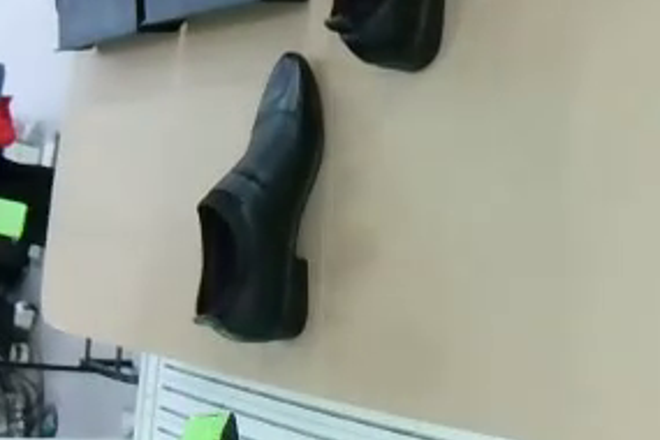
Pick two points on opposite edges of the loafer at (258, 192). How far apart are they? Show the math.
Real size ≈ 25.9 cm
Edges: (244, 341), (270, 69)
Apparent size = √((270 - 244)² + (341 - 69)²) = 273 px
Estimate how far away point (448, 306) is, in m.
0.667
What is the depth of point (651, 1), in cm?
59.8
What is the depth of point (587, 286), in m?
0.595
